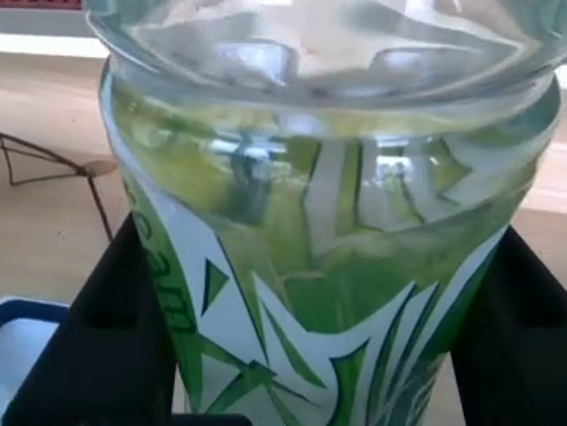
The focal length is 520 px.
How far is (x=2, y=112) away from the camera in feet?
2.255

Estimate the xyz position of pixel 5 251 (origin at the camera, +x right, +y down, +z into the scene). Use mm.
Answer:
(-264, 37, 487)

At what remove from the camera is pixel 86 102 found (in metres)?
0.636

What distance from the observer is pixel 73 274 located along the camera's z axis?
0.456 m

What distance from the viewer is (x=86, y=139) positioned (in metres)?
0.661

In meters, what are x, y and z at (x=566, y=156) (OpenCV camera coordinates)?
(0.263, -0.053, 0.487)

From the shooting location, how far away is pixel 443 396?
0.344 metres

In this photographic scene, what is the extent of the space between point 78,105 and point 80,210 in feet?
0.564

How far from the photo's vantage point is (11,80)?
0.658m

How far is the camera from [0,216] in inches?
21.24

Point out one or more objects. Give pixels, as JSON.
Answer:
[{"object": "bottle", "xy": [335, 207]}]

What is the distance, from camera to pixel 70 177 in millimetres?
609
